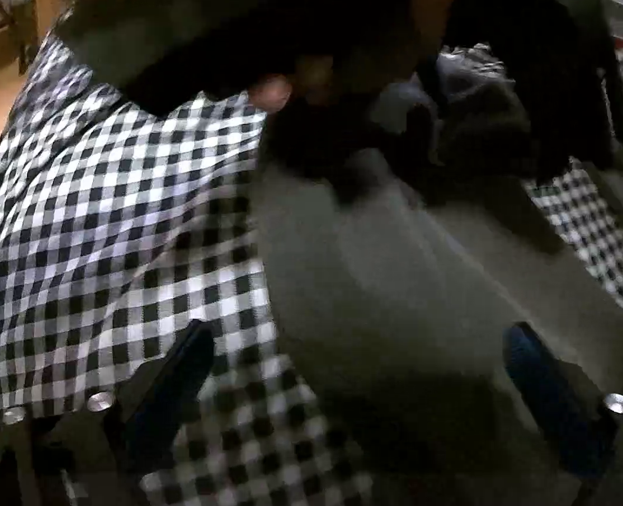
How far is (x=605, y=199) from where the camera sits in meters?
0.25

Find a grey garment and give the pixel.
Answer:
(391, 272)

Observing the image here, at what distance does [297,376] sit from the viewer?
164 millimetres

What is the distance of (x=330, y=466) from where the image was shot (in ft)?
0.47

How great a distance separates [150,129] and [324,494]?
26.6cm

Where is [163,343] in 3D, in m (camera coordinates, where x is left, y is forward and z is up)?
(0.078, 0.174, -0.047)

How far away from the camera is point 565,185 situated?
10.22 inches

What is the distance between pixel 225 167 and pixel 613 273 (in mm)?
315

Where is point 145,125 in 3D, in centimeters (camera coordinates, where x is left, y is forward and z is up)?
(13.5, 25.4, 9.7)

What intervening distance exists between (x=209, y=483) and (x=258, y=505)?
0.074 feet

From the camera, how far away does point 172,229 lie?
0.21m

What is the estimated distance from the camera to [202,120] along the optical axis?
260mm

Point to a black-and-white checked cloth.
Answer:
[115,213]

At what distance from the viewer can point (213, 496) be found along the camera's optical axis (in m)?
0.13

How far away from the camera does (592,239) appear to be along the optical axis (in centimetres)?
23.6
